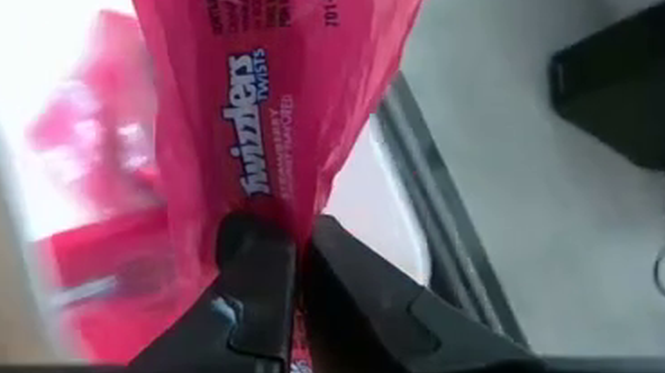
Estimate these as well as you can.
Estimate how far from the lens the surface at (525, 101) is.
The surface at (525, 101) sits about 216.7cm away.
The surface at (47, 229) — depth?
I'd estimate 21.9cm.
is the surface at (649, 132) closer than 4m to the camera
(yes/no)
Yes.
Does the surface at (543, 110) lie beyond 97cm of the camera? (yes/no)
Yes.
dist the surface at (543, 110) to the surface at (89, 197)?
About 217.9cm, straight-line.
